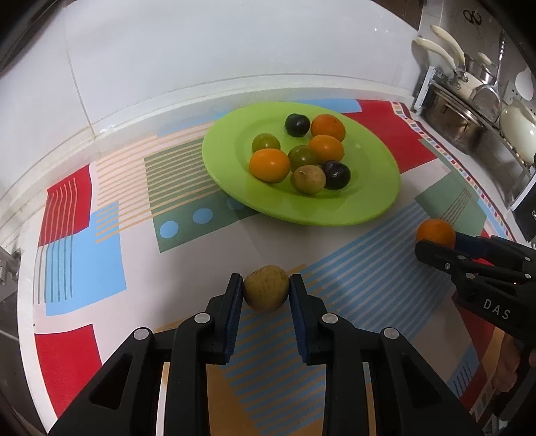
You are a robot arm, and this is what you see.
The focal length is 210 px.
1. How wide should I open the fingers to get around the orange at pixel (268, 164), in m?
0.036 metres
2. What's the camera depth reading for the green round fruit at pixel (265, 140), in m?
0.189 metres
3. If I'm looking through this camera, how far away is the green plate, in m?
0.181 metres
